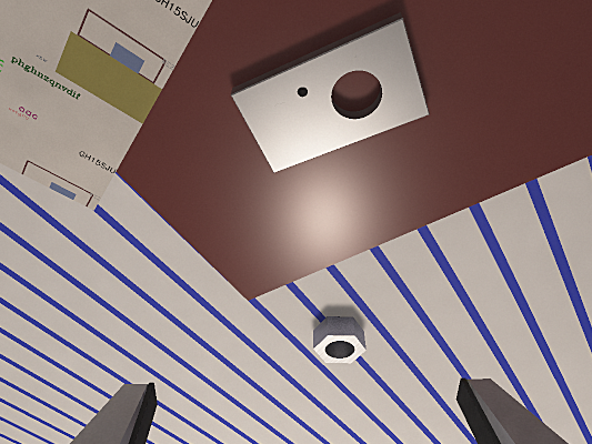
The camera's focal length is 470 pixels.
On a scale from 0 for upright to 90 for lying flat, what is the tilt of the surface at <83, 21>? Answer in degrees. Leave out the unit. 90
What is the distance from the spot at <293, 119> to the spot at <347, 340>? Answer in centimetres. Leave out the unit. 16.4
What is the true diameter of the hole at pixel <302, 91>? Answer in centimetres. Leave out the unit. 0.5
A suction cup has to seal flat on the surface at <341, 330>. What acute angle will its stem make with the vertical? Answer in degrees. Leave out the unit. 88
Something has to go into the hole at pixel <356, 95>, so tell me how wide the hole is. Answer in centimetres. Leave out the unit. 2.3
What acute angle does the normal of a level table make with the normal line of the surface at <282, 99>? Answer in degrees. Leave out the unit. 0
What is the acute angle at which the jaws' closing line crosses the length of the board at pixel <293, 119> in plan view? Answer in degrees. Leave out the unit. 25
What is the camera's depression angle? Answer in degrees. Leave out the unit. 51
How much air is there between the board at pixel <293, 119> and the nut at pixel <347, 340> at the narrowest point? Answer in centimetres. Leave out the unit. 12.9
